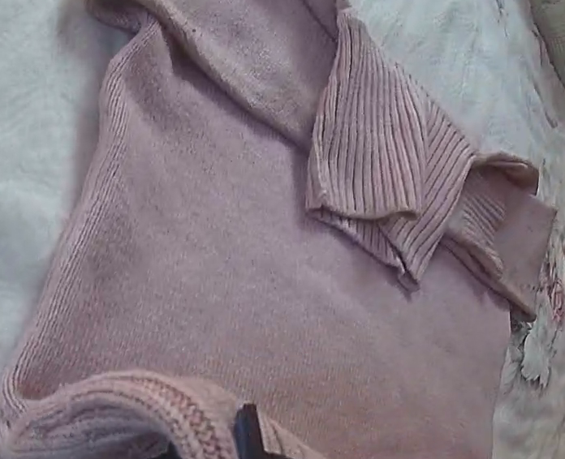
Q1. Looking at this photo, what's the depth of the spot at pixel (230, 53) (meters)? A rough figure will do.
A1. 0.29

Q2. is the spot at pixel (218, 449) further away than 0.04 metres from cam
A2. yes

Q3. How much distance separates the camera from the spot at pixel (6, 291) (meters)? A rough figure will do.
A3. 0.17

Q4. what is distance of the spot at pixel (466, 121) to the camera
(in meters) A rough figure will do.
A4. 0.49

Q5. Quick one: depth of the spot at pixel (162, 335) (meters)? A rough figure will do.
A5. 0.21

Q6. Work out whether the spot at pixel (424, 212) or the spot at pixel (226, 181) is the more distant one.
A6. spot at pixel (424, 212)

